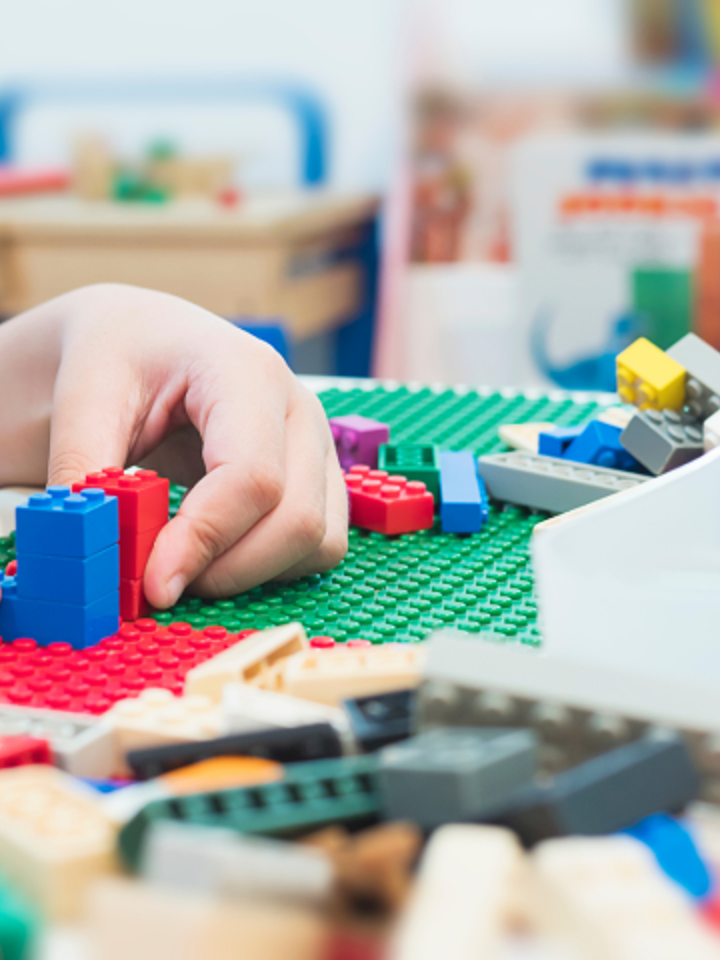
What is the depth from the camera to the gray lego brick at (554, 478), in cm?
77.2
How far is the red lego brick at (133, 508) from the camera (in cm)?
69.0
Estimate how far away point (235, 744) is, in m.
0.589
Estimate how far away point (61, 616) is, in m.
0.672
